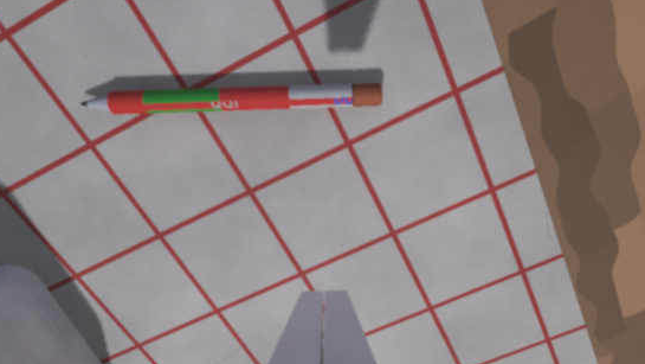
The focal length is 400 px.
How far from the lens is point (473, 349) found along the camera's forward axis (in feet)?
0.787

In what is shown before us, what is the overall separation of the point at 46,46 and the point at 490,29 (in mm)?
193

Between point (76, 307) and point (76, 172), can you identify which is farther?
point (76, 307)

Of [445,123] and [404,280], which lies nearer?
[445,123]

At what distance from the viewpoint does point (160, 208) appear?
207mm

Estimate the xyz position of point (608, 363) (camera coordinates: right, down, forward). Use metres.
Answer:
(0.181, 0.114, 0.245)

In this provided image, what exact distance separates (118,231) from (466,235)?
183 mm

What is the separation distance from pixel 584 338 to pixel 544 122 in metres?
0.141

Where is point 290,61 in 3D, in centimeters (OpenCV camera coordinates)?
(-1.4, -5.4, 18.1)

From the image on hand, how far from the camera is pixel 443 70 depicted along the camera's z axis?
182 millimetres

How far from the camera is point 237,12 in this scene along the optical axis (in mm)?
174

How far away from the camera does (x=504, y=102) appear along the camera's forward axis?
18.6 cm

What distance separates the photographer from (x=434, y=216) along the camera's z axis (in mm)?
208

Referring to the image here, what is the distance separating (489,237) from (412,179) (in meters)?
0.055

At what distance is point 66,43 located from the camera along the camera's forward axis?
0.587 feet

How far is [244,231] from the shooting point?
0.212m
